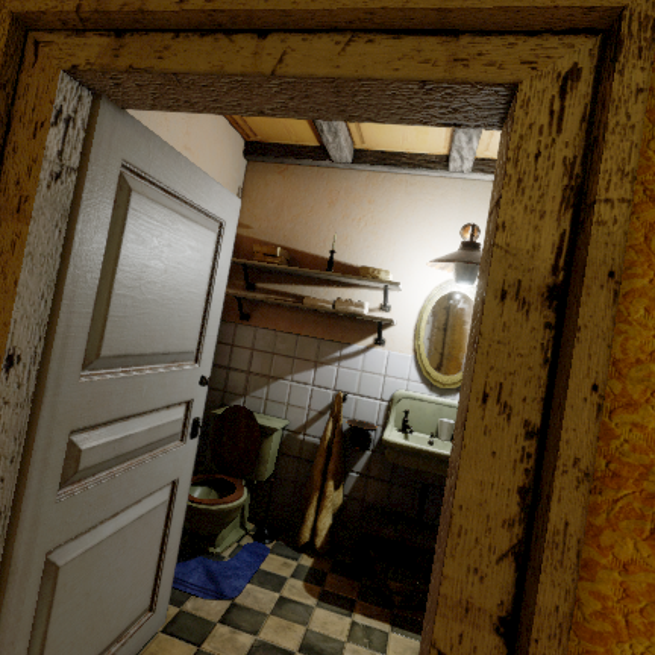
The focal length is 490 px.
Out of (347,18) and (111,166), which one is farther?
(111,166)

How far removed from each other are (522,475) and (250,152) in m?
3.43

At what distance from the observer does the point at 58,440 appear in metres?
1.39

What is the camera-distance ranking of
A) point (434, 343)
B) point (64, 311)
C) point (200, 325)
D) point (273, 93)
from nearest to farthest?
point (273, 93), point (64, 311), point (200, 325), point (434, 343)

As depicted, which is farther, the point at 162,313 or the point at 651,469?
the point at 162,313

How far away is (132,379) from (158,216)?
1.96 ft

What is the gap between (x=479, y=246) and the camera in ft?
10.7

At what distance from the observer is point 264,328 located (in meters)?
3.83

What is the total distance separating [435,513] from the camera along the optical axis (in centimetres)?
358

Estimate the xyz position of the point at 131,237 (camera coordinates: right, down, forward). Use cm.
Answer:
(-65, -30, 154)

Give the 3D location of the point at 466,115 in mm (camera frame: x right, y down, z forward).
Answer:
(319, -495, 1129)

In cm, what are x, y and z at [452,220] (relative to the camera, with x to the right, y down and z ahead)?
(90, -79, 359)

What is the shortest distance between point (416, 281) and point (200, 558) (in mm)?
2360

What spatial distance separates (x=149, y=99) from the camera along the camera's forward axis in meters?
1.28

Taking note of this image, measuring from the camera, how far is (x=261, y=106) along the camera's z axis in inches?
48.4

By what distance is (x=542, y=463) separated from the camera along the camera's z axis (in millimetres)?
945

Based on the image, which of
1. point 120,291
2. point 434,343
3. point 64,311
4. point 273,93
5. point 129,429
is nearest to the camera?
point 273,93

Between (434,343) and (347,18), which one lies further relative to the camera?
(434,343)

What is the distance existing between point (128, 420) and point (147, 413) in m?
0.14

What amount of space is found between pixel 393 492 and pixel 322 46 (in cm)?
319

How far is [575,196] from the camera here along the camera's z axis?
94 cm

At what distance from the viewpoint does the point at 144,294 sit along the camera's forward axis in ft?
5.53

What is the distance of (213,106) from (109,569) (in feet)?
5.48
